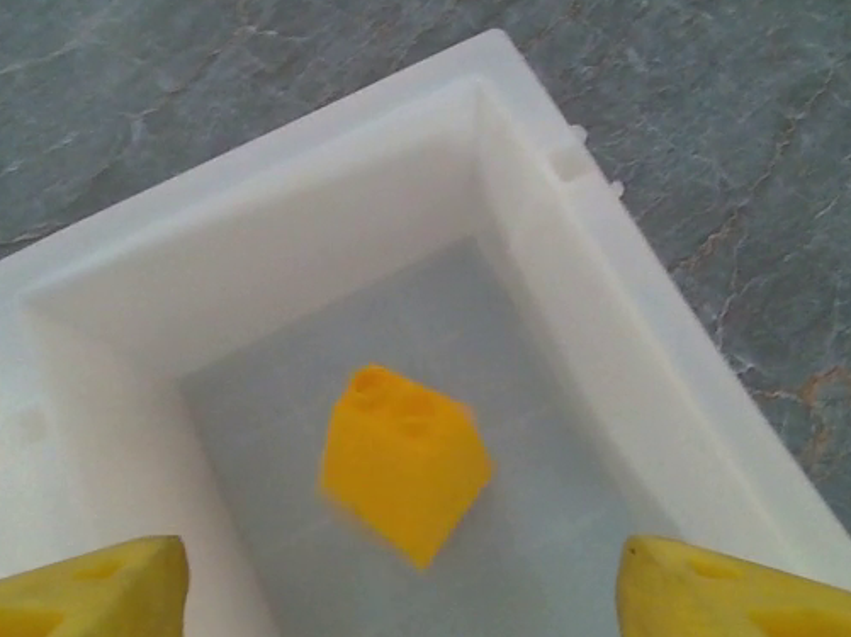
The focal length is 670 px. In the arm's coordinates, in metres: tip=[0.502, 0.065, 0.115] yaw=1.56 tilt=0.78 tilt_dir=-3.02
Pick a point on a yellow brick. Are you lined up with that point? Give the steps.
Yellow brick: at (405, 452)
Going straight down, the gripper lands at: (447, 553)
Error right in the image ≈ -0.007 m
Error up in the image ≈ 0.023 m
Image right, in the arm's axes = (cos(yaw), sin(yaw)) = (cos(1.56), sin(1.56)) = (0.011, 1.000)
Image up, in the arm's axes = (-sin(yaw), cos(yaw)) = (-1.000, 0.011)
Move = error right × image right + error up × image up = -0.007 × (0.011, 1.000) + 0.023 × (-1.000, 0.011) = (-0.023, -0.007) m
Target = tip + move = (0.502, 0.065) + (-0.023, -0.007) = (0.479, 0.058) m
Distance to move = √((-0.023)² + (-0.007)²) = 0.024 m
Lined up (within 0.02 m)? 0.024 ≥ 0.02, so no
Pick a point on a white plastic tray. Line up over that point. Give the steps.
White plastic tray: at (92, 332)
Going straight down, the gripper lands at: (447, 553)
Error right in the image ≈ -0.072 m
Error up in the image ≈ 0.046 m
Image right, in the arm's axes = (cos(yaw), sin(yaw)) = (cos(1.56), sin(1.56)) = (0.011, 1.000)
Image up, in the arm's axes = (-sin(yaw), cos(yaw)) = (-1.000, 0.011)
Move = error right × image right + error up × image up = -0.072 × (0.011, 1.000) + 0.046 × (-1.000, 0.011) = (-0.047, -0.071) m
Target = tip + move = (0.502, 0.065) + (-0.047, -0.071) = (0.455, -0.006) m
Distance to move = √((-0.047)² + (-0.071)²) = 0.085 m
Already lined up (within 0.02 m)? 0.085 ≥ 0.02, so no
